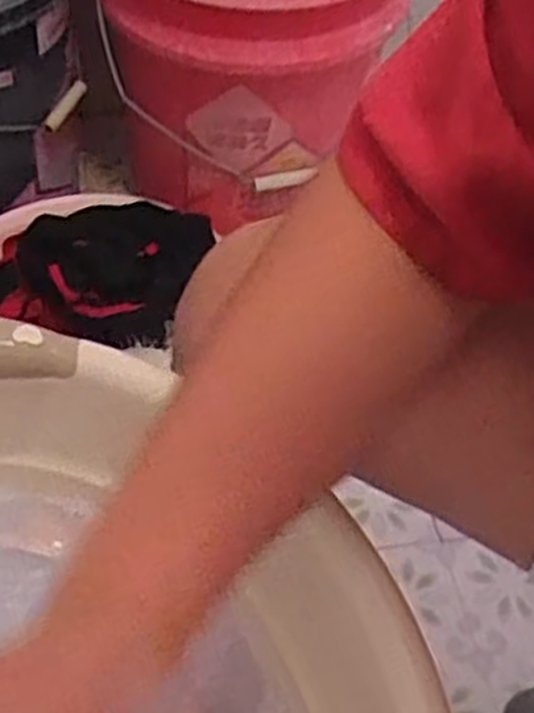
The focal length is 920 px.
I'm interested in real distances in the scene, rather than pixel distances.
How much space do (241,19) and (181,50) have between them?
78 mm

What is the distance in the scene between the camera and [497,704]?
0.797 meters

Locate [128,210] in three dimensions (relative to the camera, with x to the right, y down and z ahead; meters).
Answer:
(-0.145, -0.153, 0.949)

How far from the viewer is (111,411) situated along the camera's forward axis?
0.458 meters

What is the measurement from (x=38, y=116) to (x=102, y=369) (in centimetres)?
57.2

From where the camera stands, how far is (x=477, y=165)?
0.286 metres

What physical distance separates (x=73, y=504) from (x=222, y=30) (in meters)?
0.505

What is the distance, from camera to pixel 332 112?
94.0 centimetres

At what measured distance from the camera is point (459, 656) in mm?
821

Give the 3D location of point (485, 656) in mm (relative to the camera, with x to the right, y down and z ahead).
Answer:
(188, 259, 820)

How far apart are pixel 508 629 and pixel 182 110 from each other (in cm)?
57.8

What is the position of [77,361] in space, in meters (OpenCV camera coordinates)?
(-0.094, 0.002, 0.449)

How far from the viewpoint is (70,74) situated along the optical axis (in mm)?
941

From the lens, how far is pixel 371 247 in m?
0.326

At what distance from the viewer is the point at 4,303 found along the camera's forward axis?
85.6cm

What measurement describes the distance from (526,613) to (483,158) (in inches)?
25.13

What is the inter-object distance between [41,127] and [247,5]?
26.9 centimetres

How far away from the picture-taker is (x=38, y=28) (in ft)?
2.811
